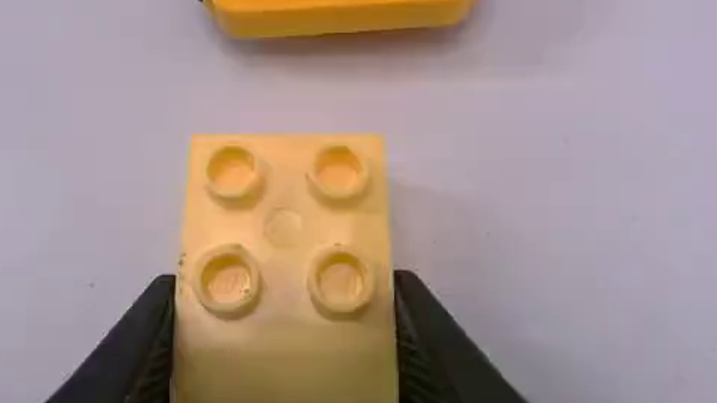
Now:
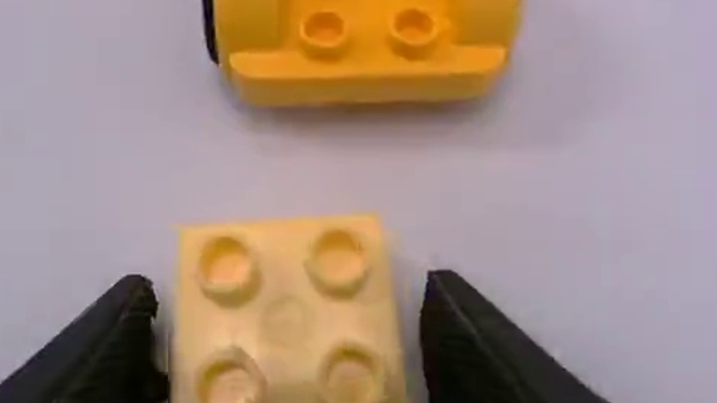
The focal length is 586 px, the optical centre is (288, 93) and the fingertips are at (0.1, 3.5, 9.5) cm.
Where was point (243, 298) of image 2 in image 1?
[247, 204]
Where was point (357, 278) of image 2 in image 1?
[355, 191]
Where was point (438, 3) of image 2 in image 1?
out of view
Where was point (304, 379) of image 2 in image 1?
[298, 277]
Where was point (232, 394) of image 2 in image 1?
[232, 286]
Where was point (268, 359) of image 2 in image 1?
[266, 258]
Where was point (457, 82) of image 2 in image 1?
[429, 9]
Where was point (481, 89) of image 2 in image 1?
[456, 16]
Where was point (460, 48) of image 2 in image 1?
out of view
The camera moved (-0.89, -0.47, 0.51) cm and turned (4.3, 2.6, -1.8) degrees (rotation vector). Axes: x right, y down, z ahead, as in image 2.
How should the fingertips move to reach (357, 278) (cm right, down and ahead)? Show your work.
In image 1: (355, 191)
Lens distortion: small
Corrected for the turn = (355, 191) rotated by (-4.3, -2.6, 1.8) degrees = (325, 238)
Shift in y = 238 − 278 = -40 px
Pixels from centre = 238 − 93 = 145 px
Depth = (focal length × move down − pixels from centre × move ahead) / shift = (586 × (-0.47) − 145 × 0.51) / (-40) = (-275.42 − 73.95) / (-40) = -349.37 / (-40) = 8.7 cm
Right of the camera = (x − centre x) × depth / focal length = (357 − 288) × 8.7 / 586 = 1.0 cm
Down from the camera = (y − centre y) × depth / focal length = (278 − 93) × 8.7 / 586 = 2.7 cm
From the fingertips = (right, down, depth) − fingertips = (1.0, 2.7, 8.7) − (0.1, 3.5, 9.5) = (0.9, -0.8, -0.8) cm
Would closing now pinch that exact spot? yes
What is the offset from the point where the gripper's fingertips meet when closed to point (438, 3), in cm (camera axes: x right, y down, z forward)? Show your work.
In image 1: out of view, so can't triangulate
Depth ≈ 11.2 cm
Right of the camera = (x − centre x) × depth / focal length = (438 − 288) × 11.2 / 586 = 2.9 cm
Down from the camera = (y − centre y) × depth / focal length = (3 − 93) × 11.2 / 586 = -1.7 cm
From the fingertips = (right, down, depth) − fingertips = (2.9, -1.7, 11.2) − (0.1, 3.5, 9.5) = (2.8, -5.2, 1.7) cm
Would closing now pinch that exact spot? no
